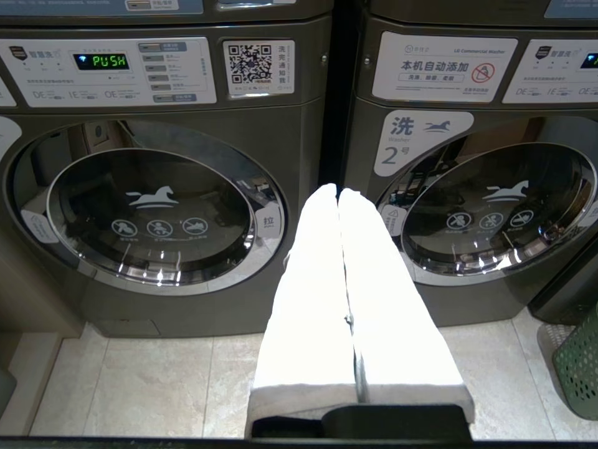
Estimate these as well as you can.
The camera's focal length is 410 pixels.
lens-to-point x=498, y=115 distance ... 0.687 metres.
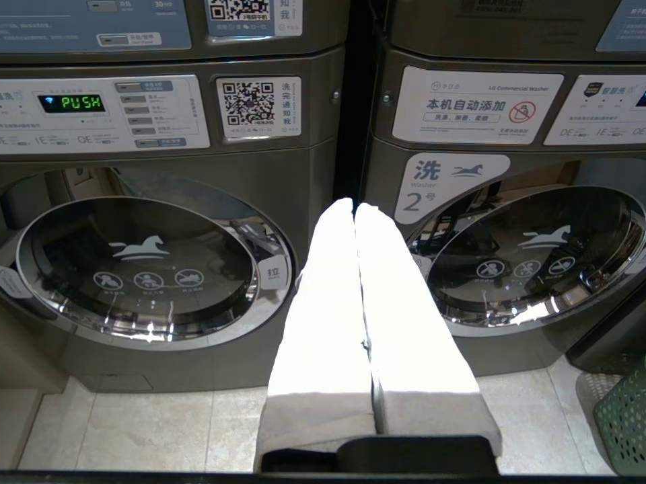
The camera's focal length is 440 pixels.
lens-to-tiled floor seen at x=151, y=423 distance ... 1.210 metres.
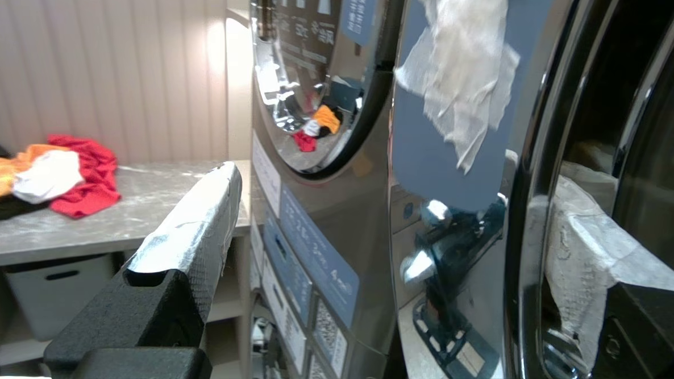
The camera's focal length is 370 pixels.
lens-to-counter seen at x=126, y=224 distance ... 1.047 metres.
